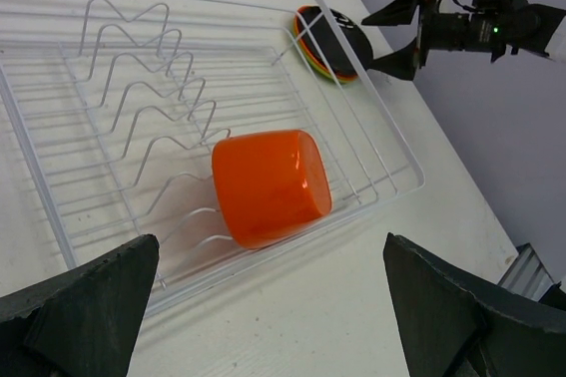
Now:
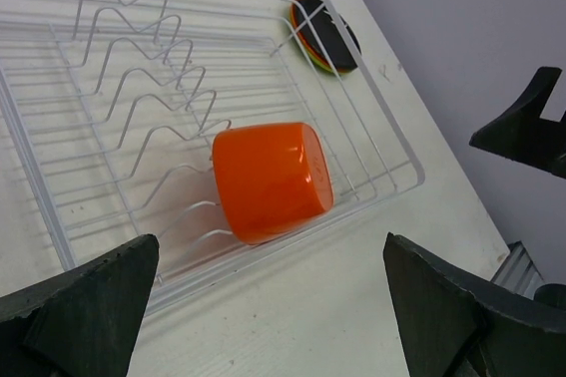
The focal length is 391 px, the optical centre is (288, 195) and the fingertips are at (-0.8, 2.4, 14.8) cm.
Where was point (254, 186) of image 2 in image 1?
[251, 192]
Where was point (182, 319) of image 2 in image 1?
[184, 322]
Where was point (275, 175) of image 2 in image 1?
[272, 181]
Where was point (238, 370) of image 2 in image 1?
[241, 372]
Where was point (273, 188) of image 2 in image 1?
[270, 193]
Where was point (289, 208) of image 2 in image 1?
[287, 213]
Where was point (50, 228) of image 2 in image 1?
[57, 236]
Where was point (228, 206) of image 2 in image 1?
[227, 212]
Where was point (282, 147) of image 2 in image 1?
[278, 154]
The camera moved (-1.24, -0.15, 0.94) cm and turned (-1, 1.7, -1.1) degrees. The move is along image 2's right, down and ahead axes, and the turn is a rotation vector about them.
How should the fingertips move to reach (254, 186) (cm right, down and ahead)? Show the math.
In image 1: (251, 192)
Lens distortion: small, but the parallax is too slight for a reliable depth
Depth by eye: about 31.9 cm
Right of the camera = (x - centre x) * depth / focal length = (254 - 288) * 31.9 / 391 = -2.8 cm
Down from the camera = (y - centre y) * depth / focal length = (186 - 195) * 31.9 / 391 = -0.7 cm
From the fingertips = (right, down, depth) - fingertips = (-2.8, -0.7, 31.9) - (-0.8, 2.4, 14.8) = (-2.0, -3.1, 17.1) cm
If I closed now, would that point be between the fingertips? no
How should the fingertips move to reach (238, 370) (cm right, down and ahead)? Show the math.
In image 1: (241, 372)
Lens distortion: small, but the parallax is too slight for a reliable depth
Depth by eye: about 36.6 cm
Right of the camera = (x - centre x) * depth / focal length = (238 - 288) * 36.6 / 391 = -4.7 cm
Down from the camera = (y - centre y) * depth / focal length = (370 - 195) * 36.6 / 391 = 16.4 cm
From the fingertips = (right, down, depth) - fingertips = (-4.7, 16.4, 36.6) - (-0.8, 2.4, 14.8) = (-3.9, 14.0, 21.8) cm
If I closed now, would that point be between the fingertips? no
